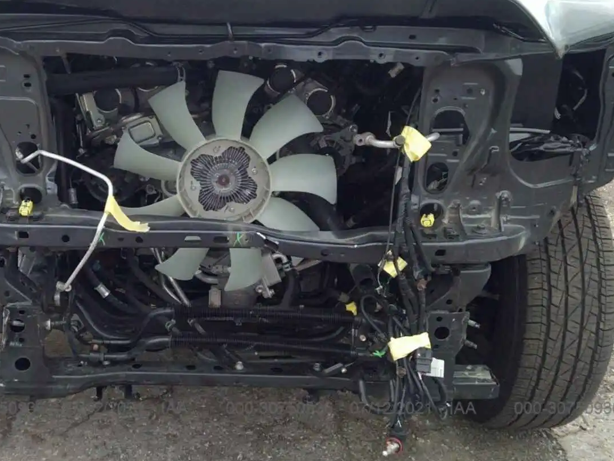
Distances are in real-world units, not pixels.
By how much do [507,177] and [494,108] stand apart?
0.18 meters

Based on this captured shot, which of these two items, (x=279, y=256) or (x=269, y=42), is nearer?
(x=269, y=42)

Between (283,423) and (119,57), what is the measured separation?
1302 millimetres

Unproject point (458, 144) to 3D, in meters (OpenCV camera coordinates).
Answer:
(0.34, -0.19, 1.72)

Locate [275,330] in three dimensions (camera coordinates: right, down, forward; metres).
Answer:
(-0.09, 0.27, 2.02)

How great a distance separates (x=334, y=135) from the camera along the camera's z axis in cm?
195

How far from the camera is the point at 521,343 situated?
219 cm

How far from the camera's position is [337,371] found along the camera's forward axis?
1.96m

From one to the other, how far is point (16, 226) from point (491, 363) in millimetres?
1469

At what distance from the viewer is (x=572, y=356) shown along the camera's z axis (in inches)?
86.4

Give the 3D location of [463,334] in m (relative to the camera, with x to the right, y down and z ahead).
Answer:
(0.37, 0.25, 1.89)

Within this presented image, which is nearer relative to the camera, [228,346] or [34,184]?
[34,184]

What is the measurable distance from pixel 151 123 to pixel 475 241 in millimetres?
829

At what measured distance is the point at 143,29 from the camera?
1.58m

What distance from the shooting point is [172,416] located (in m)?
2.39

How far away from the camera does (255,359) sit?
1.97m

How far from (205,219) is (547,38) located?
82 centimetres

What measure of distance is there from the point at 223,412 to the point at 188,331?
582 mm

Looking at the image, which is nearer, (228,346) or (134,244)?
(134,244)

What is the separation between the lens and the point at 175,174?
179 cm

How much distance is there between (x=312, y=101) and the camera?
74.4 inches
